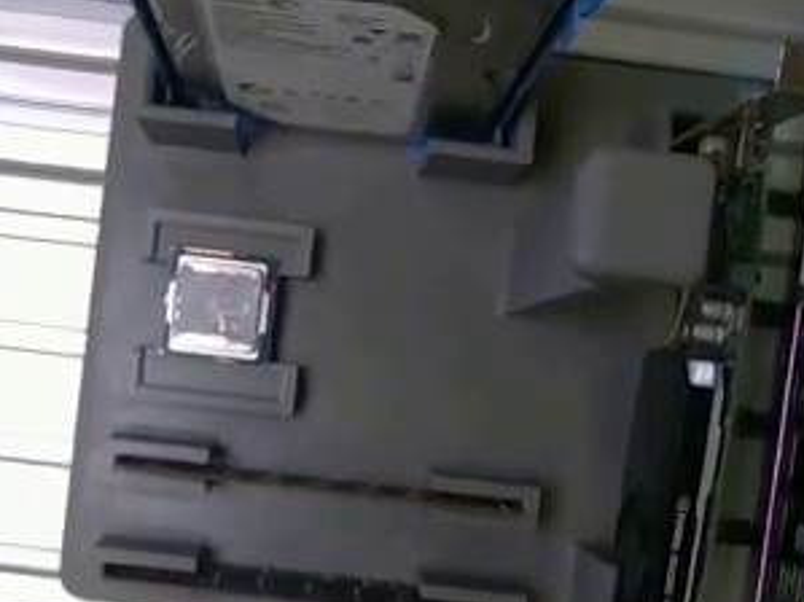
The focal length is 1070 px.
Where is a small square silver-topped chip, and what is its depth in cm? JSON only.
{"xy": [216, 296], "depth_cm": 35.4}
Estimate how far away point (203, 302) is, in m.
0.354
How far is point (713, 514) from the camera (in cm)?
29.6
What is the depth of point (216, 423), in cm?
36.4
